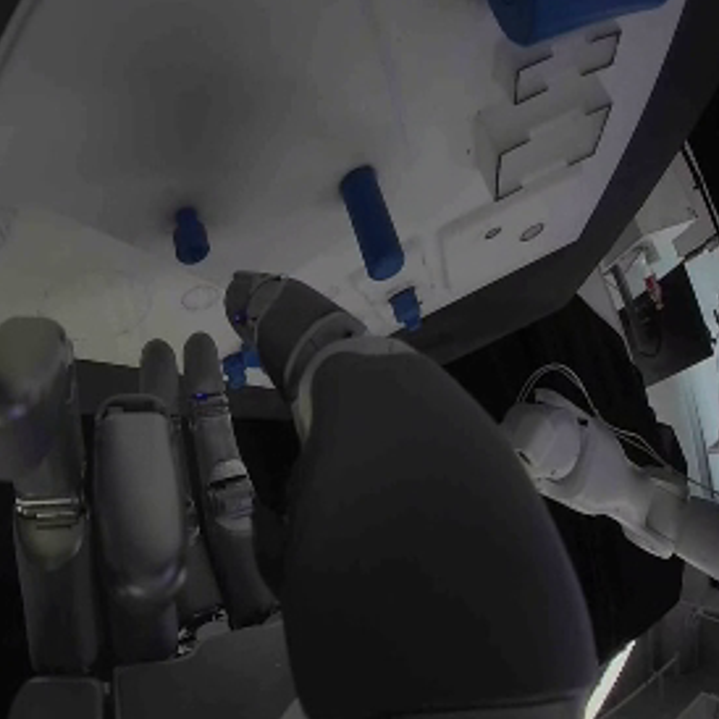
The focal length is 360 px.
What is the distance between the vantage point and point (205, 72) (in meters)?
0.080

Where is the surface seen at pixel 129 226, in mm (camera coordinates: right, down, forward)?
(-80, -41, 106)

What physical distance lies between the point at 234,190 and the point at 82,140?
0.058m

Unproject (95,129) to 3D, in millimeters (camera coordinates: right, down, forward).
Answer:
(-68, -53, 72)

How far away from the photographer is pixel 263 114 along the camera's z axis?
0.101 m

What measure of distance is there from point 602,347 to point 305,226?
4.963ft

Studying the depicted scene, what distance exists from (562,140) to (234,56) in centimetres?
16.0

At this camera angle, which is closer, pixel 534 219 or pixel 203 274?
pixel 203 274

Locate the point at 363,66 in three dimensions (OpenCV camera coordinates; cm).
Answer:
(0.4, -7.6, 10.3)

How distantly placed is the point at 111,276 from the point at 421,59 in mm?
152

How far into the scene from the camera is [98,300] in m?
0.145

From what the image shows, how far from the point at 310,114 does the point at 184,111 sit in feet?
0.137

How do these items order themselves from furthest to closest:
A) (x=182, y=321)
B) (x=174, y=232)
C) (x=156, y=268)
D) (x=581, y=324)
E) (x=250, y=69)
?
1. (x=581, y=324)
2. (x=182, y=321)
3. (x=156, y=268)
4. (x=174, y=232)
5. (x=250, y=69)

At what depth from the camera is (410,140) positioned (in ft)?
0.511

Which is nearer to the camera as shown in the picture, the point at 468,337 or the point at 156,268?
the point at 156,268

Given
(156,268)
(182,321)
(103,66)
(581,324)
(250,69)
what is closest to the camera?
(103,66)

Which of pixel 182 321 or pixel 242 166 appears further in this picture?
pixel 182 321

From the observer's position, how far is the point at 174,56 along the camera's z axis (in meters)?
0.072

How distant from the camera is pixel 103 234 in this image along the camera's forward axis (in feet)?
0.382

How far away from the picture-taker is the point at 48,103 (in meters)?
0.058

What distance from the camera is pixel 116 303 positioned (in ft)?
0.507

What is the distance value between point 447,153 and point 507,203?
0.077 meters

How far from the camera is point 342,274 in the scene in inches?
9.46
